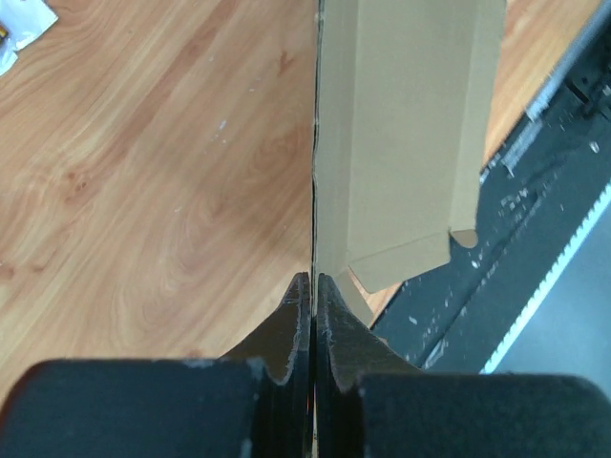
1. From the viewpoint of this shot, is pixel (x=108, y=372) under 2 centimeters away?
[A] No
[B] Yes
[A]
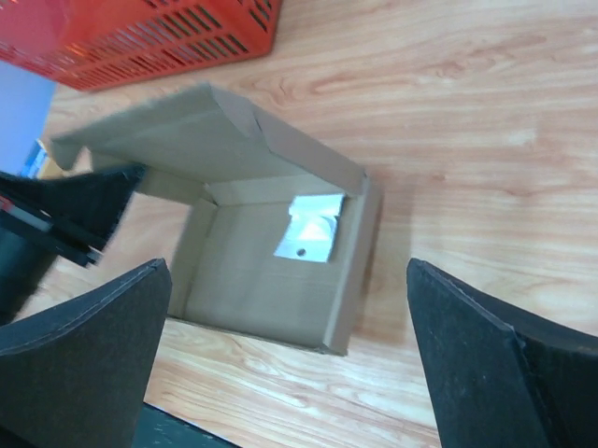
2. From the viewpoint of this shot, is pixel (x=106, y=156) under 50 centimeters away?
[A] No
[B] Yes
[B]
